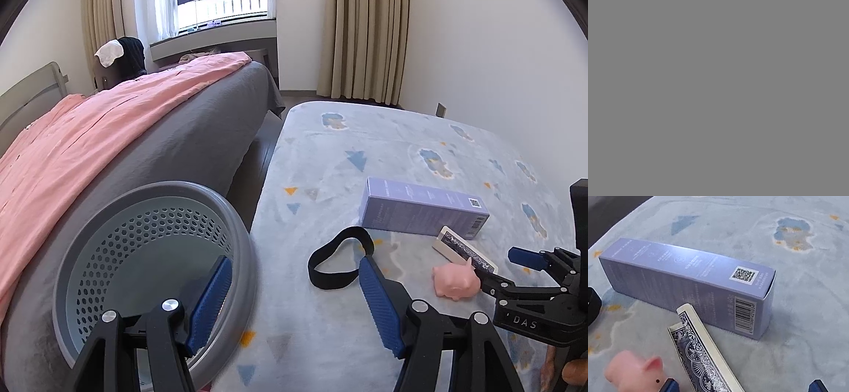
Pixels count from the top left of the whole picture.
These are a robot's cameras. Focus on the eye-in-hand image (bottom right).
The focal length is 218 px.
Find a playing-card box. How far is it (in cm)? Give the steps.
Pixel: (707, 369)
Edge pixels: (688, 376), (721, 356)
Size in pixels = √((721 − 688)² + (376 − 356)²) = 39 px
Actual size ≈ 2.4 cm
Distance = focal length × actual size / size in pixels = 218 × 2.4 / 39 = 13.4 cm
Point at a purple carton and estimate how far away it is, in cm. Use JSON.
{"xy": [687, 282], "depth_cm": 13.8}
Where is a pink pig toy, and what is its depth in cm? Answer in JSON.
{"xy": [636, 376], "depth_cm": 11.0}
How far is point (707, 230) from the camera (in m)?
0.246
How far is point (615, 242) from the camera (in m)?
0.163
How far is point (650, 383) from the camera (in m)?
0.112
